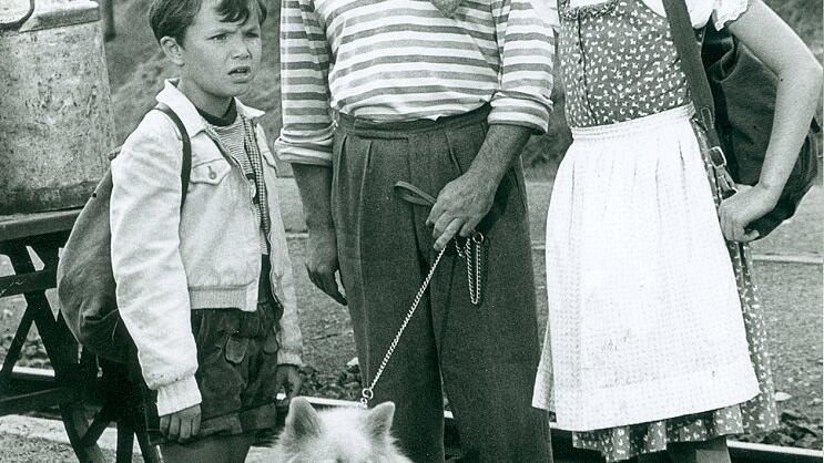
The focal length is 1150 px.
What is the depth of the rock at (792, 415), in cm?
547.3
